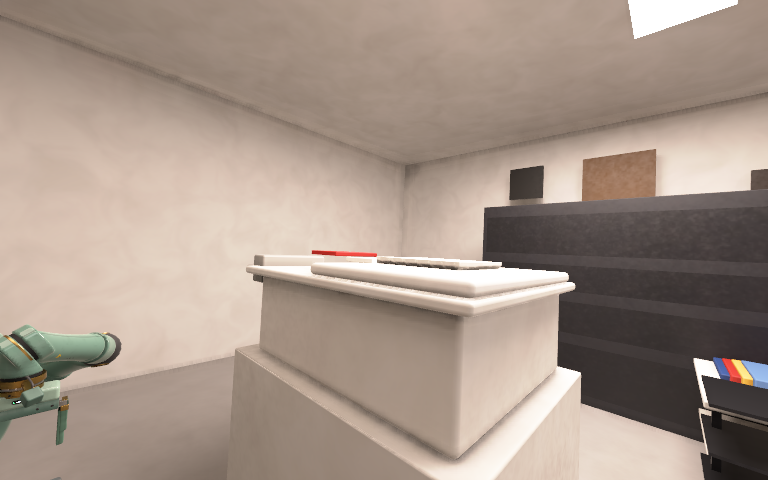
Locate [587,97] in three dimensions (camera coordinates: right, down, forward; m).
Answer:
(2.086, -1.461, 3.119)

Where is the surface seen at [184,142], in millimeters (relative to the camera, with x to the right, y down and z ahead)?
(-2117, -1034, 3228)

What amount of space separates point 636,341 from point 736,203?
1.269 m

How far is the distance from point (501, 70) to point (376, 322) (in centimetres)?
270.7

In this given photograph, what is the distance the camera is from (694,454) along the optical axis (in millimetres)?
2151

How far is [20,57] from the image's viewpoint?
7.914 feet

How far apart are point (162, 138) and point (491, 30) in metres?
3.200

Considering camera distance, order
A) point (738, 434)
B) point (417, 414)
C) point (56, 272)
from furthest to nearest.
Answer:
point (56, 272) > point (738, 434) > point (417, 414)

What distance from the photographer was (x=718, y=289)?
2287mm

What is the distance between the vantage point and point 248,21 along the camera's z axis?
7.480ft

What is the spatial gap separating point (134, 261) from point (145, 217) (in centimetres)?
43.7

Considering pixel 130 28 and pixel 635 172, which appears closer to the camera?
pixel 130 28

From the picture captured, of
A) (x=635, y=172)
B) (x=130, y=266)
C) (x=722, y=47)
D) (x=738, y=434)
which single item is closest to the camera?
(x=738, y=434)

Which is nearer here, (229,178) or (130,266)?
(130,266)

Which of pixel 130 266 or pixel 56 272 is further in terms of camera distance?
pixel 130 266

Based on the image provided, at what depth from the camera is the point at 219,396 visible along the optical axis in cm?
264.6

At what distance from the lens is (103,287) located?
278.0 cm

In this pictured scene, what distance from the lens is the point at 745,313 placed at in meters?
2.191

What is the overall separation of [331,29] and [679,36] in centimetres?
256.6

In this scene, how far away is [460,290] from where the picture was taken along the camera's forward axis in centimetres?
79.8

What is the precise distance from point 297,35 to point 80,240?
257.1 cm

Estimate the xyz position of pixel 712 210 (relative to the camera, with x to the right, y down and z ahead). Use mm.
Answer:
(2517, -226, 2331)

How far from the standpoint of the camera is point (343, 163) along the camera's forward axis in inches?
188.57
